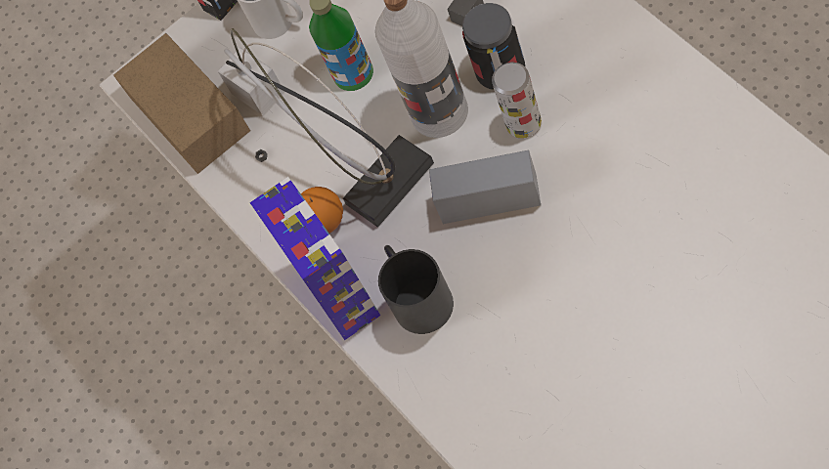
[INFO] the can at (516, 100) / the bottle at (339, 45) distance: 0.3 metres
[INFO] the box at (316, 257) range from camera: 1.9 metres
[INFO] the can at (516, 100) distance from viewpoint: 2.1 metres
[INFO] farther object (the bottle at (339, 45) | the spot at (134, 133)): The spot at (134, 133)
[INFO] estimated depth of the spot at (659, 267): 2.1 metres
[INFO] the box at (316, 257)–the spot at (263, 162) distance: 0.4 metres
